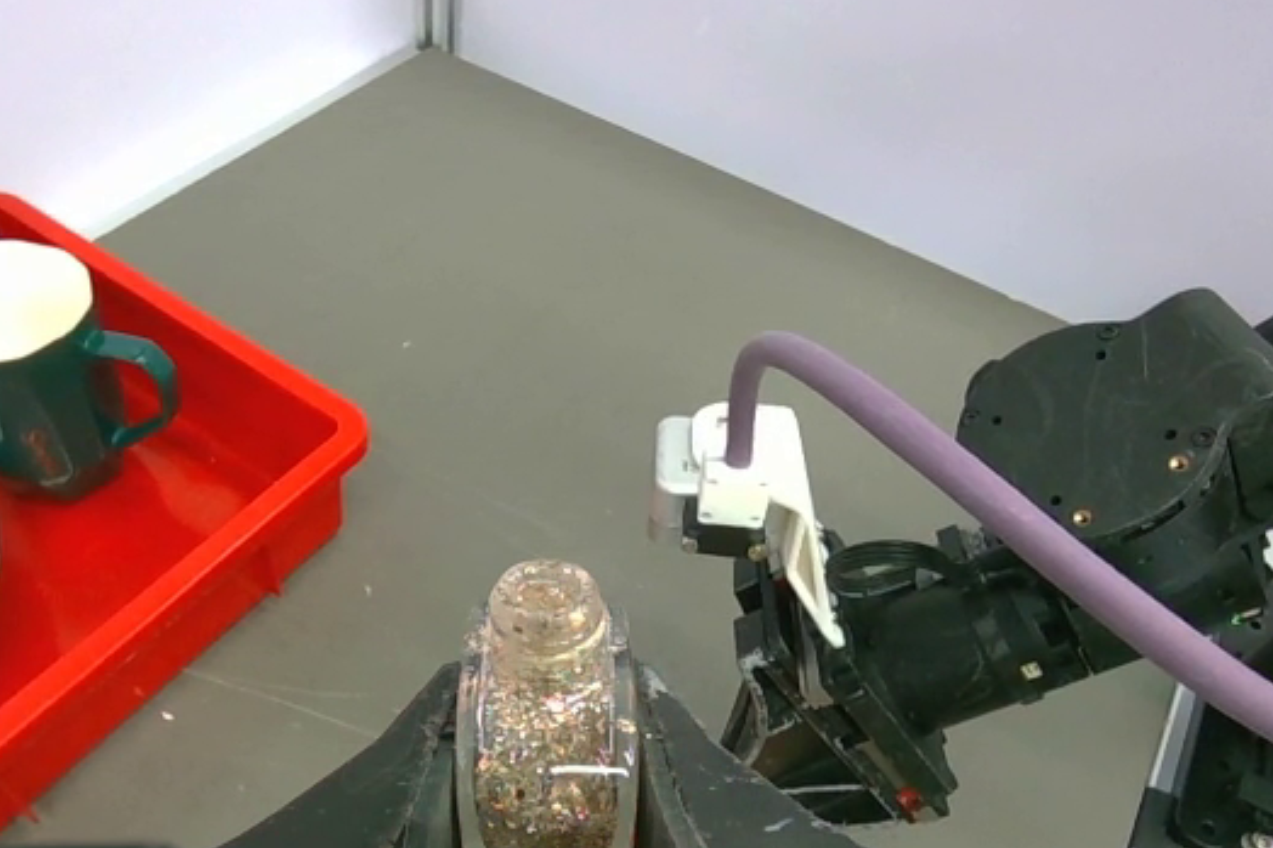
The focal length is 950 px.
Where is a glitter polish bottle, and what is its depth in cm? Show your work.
Pixel: (545, 703)
Endpoints: (457, 753), (637, 753)
Size in pixels = 637 - 457 = 180 px
Physical size ≈ 2.0 cm
Depth = focal length * physical size / size in pixels = 950 * 2.0 / 180 = 10.6 cm
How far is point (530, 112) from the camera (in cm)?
78.7
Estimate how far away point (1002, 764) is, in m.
0.46
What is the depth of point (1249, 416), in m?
0.20
